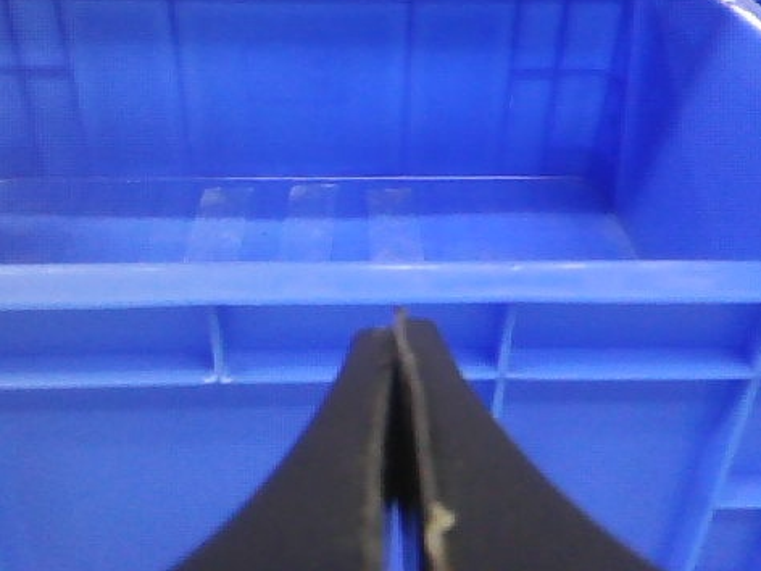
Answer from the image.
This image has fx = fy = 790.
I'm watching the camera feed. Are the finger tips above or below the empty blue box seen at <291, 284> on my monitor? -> below
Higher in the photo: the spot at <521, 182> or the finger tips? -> the spot at <521, 182>
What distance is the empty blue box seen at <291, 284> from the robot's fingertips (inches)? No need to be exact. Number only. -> 2
